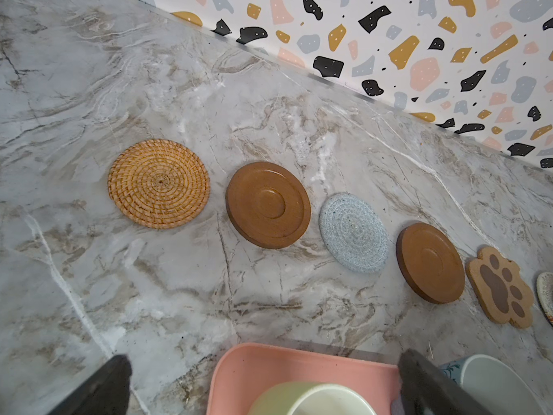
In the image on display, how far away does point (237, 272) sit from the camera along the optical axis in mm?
297

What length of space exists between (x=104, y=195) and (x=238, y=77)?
10.23 inches

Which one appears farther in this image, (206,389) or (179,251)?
(179,251)

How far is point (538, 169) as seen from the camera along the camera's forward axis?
2.224 feet

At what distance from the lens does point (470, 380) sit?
0.250 meters

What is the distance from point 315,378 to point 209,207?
205 mm

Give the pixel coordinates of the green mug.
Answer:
[308, 414]

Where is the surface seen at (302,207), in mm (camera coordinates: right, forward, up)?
(31, 355, -2)

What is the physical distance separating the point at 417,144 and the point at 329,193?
0.810 feet

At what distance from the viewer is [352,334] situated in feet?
1.037

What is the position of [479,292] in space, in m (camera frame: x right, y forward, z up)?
(0.295, 0.412, -0.117)

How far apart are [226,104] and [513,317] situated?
0.512 m

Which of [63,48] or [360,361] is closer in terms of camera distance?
[360,361]

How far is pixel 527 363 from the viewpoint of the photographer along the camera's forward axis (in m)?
0.398

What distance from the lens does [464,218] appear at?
0.484 metres

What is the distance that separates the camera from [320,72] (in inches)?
21.10

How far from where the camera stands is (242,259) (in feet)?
1.000

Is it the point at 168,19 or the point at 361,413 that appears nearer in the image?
the point at 361,413

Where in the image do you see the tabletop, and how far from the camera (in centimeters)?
(4,127), 27.0 centimeters
